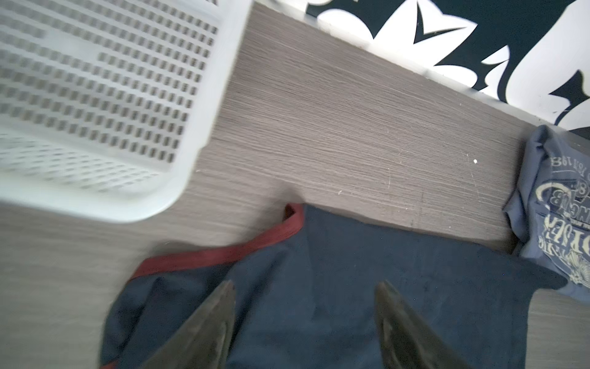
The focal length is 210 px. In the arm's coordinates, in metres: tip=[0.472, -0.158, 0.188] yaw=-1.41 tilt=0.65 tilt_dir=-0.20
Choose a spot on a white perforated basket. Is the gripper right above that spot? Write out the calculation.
White perforated basket: at (95, 95)
Going straight down, the gripper lands at: (265, 242)
Error right in the image: about -0.185 m
Error up in the image: about 0.152 m
Image right, in the arm's axes = (cos(yaw), sin(yaw)) = (cos(-1.41), sin(-1.41)) = (0.160, -0.987)
Image up, in the arm's axes = (-sin(yaw), cos(yaw)) = (0.987, 0.160)
Move = error right * image right + error up * image up = -0.185 * (0.160, -0.987) + 0.152 * (0.987, 0.160) = (0.120, 0.207) m
New position = tip + move = (0.472, -0.158) + (0.120, 0.207) = (0.592, 0.049) m
Distance to move = sqrt(0.120^2 + 0.207^2) = 0.239 m
Lined up (within 0.02 m)? 0.239 >= 0.02, so no
